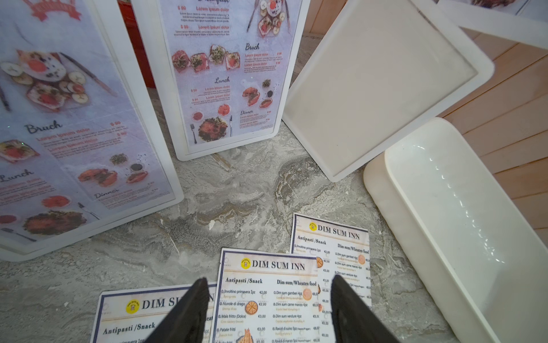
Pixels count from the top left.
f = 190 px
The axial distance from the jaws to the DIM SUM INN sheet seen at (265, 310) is 83 millimeters.
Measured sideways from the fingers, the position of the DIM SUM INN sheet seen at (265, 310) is 4 millimeters to the left.
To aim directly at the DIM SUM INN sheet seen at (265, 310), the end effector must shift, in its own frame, down.
